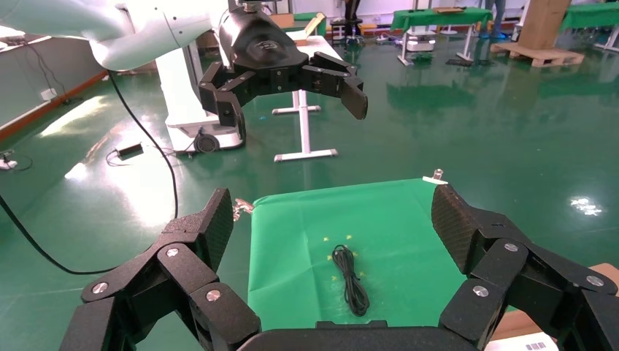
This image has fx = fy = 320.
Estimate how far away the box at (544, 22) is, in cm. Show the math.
Real size ≈ 38.6 cm
Edges: (526, 17), (559, 27)
Size in pixels = √((559 - 526)² + (27 - 17)²) = 34 px
Distance = focal length × real size / size in pixels = 320 × 38.6 / 34 = 363.3 cm
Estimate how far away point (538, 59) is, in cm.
362.1
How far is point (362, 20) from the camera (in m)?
4.807
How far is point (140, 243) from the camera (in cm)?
157.0
